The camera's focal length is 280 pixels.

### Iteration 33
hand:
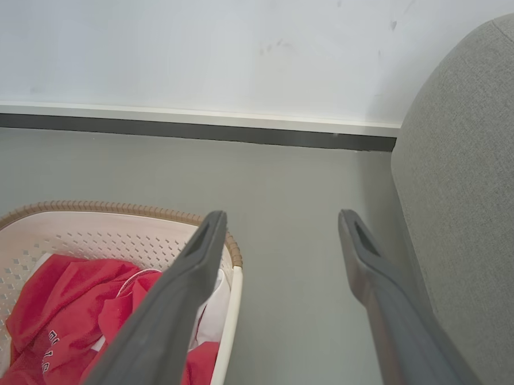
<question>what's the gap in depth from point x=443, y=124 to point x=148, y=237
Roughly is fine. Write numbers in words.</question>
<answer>Seventy-one millimetres.</answer>

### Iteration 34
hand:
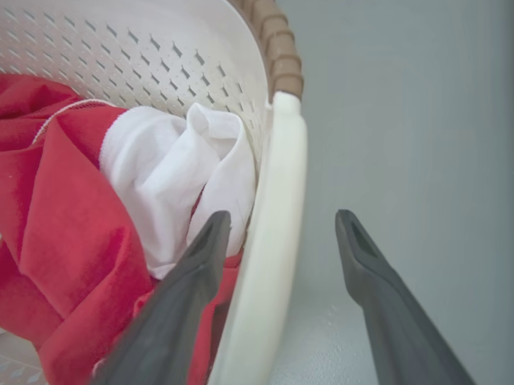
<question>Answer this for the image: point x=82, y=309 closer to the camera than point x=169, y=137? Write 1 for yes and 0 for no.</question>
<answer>1</answer>
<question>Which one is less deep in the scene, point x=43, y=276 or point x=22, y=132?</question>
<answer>Point x=43, y=276.</answer>
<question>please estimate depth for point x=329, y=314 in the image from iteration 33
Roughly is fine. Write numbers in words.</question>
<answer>Three hundred ninety-five millimetres.</answer>
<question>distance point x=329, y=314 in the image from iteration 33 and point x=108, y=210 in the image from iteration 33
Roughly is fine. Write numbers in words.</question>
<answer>Three hundred twenty-seven millimetres.</answer>
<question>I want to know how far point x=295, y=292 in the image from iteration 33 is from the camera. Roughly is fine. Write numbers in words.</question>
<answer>Four hundred twenty millimetres.</answer>
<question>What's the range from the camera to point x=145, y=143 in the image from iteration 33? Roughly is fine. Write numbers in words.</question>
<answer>Six hundred fifty-one millimetres.</answer>
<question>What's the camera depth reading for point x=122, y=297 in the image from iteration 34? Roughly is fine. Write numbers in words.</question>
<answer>One hundred thirty-six millimetres.</answer>
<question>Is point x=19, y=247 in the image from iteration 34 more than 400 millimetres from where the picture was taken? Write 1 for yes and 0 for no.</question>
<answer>0</answer>
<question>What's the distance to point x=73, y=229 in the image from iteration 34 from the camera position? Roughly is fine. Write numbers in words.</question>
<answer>One hundred forty-two millimetres.</answer>
